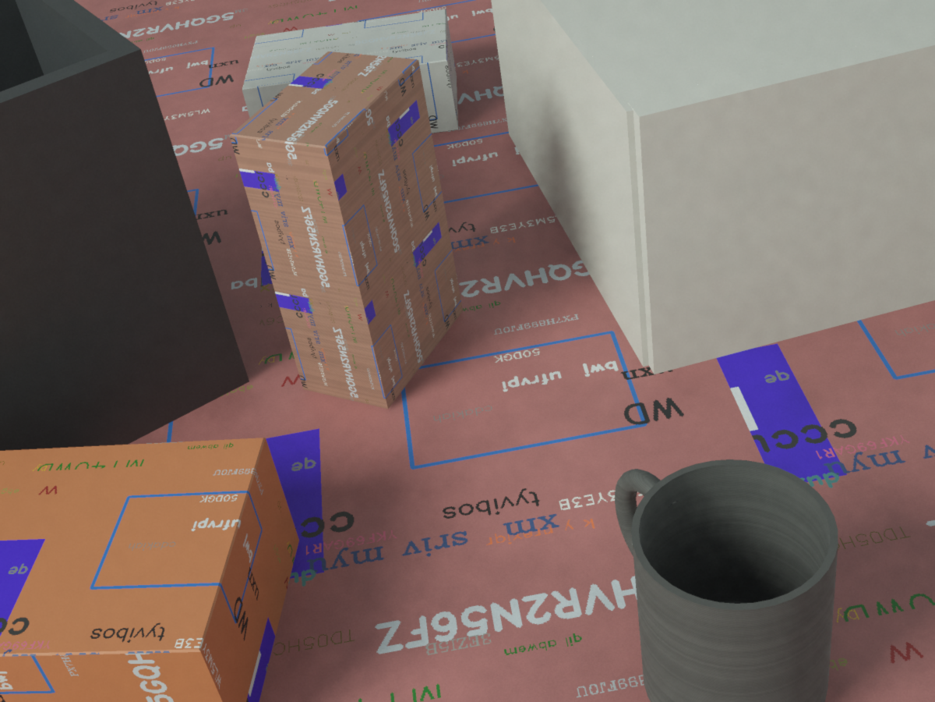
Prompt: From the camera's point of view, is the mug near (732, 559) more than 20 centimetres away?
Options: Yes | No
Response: Yes

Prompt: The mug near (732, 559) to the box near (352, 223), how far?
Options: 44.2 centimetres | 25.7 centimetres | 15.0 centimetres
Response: 25.7 centimetres

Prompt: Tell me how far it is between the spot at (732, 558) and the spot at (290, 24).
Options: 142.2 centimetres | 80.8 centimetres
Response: 80.8 centimetres

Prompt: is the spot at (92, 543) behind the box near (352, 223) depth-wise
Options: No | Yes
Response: No

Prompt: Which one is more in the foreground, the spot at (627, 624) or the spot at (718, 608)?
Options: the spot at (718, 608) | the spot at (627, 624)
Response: the spot at (718, 608)

